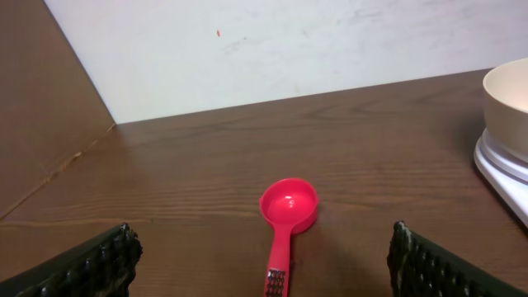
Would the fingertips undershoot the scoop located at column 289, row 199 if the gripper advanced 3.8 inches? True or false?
true
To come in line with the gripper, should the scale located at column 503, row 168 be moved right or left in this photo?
left
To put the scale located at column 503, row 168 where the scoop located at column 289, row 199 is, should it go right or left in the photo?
left
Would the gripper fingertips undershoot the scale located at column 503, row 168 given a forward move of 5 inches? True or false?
true
